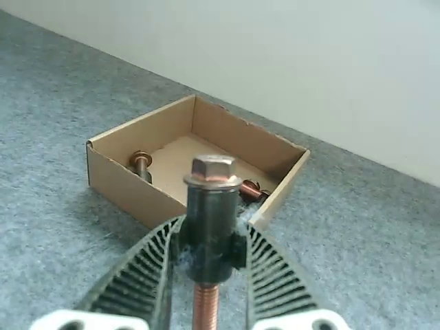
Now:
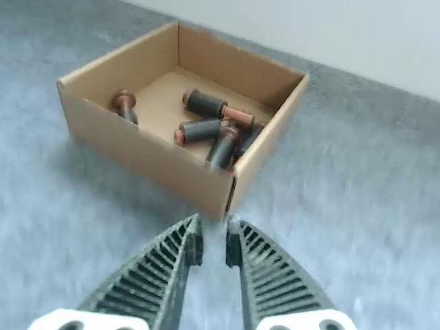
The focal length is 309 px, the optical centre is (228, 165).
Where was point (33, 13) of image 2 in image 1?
[65, 75]
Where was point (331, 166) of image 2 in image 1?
[328, 236]
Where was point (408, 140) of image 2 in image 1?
[399, 216]
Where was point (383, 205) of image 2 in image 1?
[376, 278]
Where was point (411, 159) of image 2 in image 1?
[402, 235]
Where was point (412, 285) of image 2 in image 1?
out of view
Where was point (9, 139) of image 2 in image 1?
[32, 187]
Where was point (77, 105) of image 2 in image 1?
[103, 162]
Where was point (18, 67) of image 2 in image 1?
[47, 122]
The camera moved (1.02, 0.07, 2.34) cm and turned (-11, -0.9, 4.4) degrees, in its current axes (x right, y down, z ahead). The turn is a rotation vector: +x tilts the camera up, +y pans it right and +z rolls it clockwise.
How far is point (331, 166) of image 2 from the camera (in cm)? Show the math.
In image 1: (328, 236)
Lens distortion: small
Corrected for the turn = (328, 236) rotated by (11, 0.9, -4.4) degrees = (334, 168)
Disparity in x = 334 - 331 = 3 px, too small to triangulate
Depth ≈ 28.9 cm
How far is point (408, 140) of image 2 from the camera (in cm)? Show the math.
In image 1: (399, 216)
Lens distortion: small
Corrected for the turn = (399, 216) rotated by (11, 0.9, -4.4) degrees = (405, 143)
Disparity in x = 405 - 408 = -3 px, too small to triangulate
Depth ≈ 33.3 cm
